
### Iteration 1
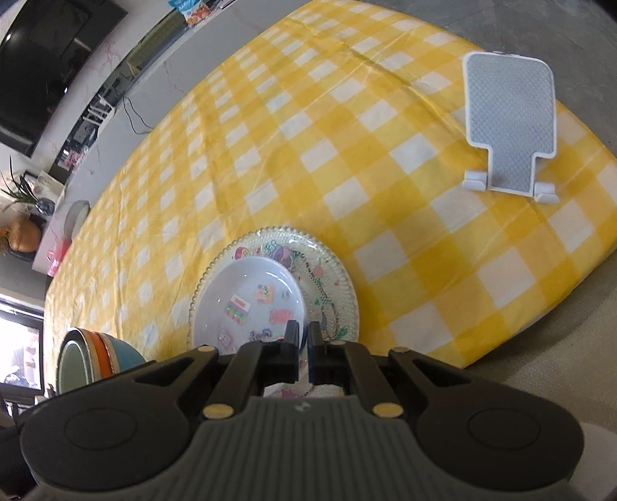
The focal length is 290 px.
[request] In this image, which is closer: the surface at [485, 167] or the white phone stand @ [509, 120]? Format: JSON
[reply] {"result": "white phone stand @ [509, 120]"}

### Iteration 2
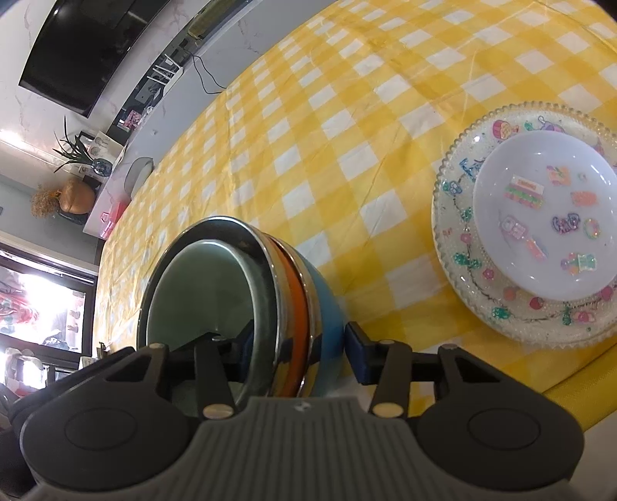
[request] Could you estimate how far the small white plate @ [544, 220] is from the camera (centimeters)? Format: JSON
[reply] {"result_cm": 11.6}

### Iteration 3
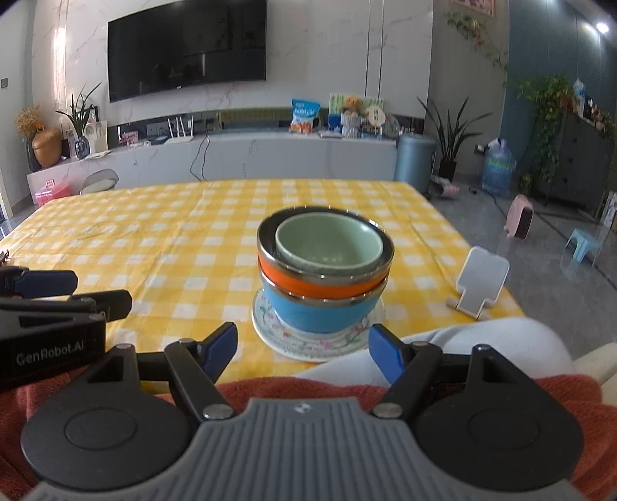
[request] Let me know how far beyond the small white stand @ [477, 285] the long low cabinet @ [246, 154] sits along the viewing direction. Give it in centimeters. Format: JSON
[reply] {"result_cm": 143.4}
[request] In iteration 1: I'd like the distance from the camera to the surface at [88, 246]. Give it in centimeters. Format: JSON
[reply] {"result_cm": 50.3}
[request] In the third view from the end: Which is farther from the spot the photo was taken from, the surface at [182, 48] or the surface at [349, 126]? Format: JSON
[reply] {"result": "surface at [182, 48]"}
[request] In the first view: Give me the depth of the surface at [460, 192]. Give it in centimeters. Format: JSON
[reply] {"result_cm": 17.4}
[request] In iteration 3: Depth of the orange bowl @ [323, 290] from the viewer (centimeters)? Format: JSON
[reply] {"result_cm": 23.5}
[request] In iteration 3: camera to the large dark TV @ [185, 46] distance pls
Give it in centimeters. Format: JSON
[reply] {"result_cm": 144.9}
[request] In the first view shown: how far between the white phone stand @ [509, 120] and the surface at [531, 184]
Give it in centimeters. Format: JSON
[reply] {"result_cm": 4.4}
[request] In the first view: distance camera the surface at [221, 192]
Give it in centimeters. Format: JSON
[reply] {"result_cm": 29.8}
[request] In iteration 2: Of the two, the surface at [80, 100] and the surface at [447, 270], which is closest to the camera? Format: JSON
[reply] {"result": "surface at [447, 270]"}
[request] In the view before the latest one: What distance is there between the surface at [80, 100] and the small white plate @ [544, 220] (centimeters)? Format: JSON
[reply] {"result_cm": 234.5}
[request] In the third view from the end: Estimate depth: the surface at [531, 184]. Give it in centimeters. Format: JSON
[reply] {"result_cm": 13.9}
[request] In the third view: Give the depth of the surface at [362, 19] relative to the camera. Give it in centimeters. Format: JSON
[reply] {"result_cm": 145.5}
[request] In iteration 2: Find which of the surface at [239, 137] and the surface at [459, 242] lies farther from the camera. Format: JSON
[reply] {"result": "surface at [239, 137]"}
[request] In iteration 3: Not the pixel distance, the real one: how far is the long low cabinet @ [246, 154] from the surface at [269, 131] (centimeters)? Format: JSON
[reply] {"result_cm": 27.3}
